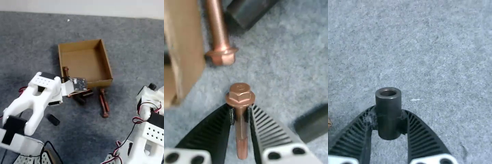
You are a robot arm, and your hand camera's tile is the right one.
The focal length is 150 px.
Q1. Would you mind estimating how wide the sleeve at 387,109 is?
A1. 0.019 m

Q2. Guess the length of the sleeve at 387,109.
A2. 0.039 m

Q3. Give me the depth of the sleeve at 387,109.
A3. 0.107 m

